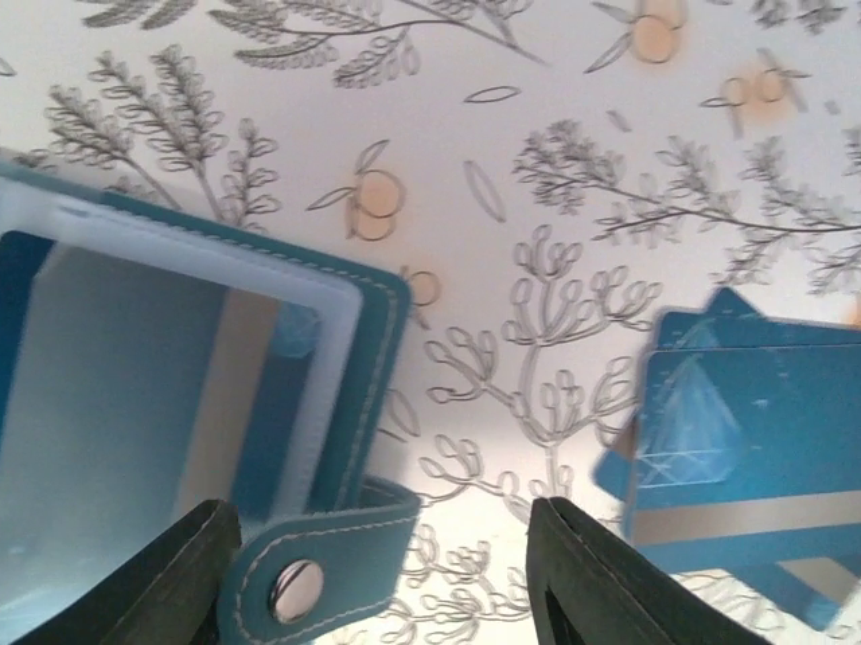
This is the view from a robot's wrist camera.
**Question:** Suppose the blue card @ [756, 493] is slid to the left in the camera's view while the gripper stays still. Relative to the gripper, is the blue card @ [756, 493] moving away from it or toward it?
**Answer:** toward it

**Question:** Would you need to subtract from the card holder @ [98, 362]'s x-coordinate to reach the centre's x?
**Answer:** no

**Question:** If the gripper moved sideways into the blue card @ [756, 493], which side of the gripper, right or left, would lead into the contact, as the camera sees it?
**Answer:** right

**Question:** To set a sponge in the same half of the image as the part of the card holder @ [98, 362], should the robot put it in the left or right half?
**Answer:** left

